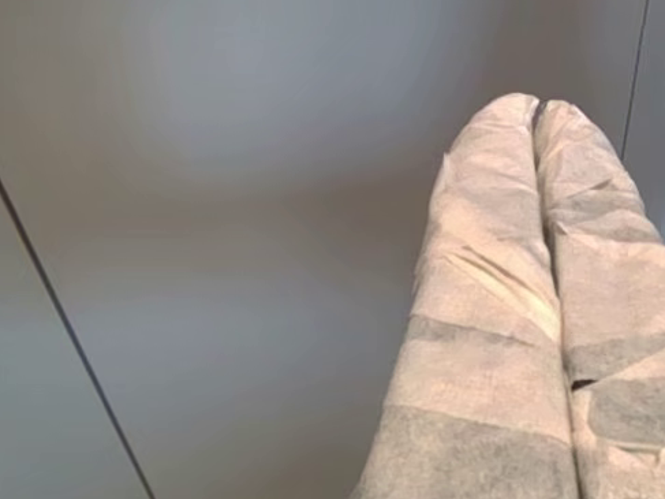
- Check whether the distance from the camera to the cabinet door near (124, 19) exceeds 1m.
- no
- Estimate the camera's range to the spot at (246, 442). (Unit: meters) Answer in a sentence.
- The spot at (246, 442) sits 0.89m from the camera.
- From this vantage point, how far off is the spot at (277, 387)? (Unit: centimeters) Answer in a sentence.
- The spot at (277, 387) appears at a camera distance of 83cm.
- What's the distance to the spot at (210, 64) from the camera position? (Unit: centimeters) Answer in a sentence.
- The camera sees the spot at (210, 64) at a depth of 57cm.
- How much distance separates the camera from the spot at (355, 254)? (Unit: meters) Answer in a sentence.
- From the viewpoint of this photo, the spot at (355, 254) is 0.72m away.
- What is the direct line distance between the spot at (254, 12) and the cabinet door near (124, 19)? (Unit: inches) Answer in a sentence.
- The actual distance between the spot at (254, 12) and the cabinet door near (124, 19) is close to 3in.
